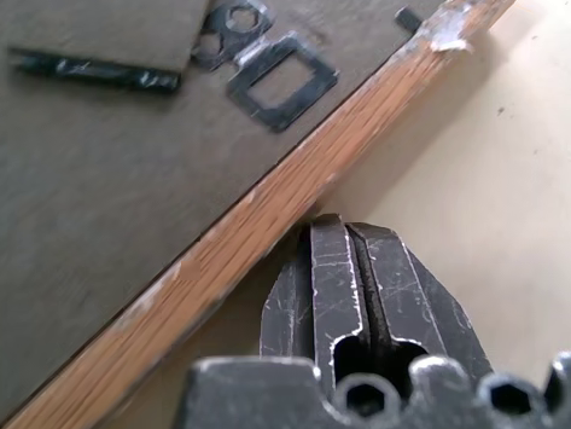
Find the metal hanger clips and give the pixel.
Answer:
[262, 59]

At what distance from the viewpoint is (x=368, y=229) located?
92mm

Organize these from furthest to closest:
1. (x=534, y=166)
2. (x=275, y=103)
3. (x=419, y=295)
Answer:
1. (x=534, y=166)
2. (x=275, y=103)
3. (x=419, y=295)

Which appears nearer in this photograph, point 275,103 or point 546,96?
point 275,103

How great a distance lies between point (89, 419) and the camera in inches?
2.83

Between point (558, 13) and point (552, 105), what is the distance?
0.037 m

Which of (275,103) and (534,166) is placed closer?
(275,103)

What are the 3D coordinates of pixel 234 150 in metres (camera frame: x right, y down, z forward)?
(-0.010, -0.012, 0.092)

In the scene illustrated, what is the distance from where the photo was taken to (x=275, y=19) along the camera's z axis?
0.104 metres

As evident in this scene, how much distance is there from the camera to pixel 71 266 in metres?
0.080

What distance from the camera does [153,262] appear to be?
8.2cm

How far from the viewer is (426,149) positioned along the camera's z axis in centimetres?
12.3

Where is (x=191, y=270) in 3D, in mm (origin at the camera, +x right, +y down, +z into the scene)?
(-16, 9, 81)

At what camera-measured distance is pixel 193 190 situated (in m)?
0.088

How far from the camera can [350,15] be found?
4.17 inches

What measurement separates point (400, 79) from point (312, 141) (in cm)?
2.5

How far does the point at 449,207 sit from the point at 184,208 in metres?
0.066

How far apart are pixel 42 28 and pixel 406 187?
0.085 m
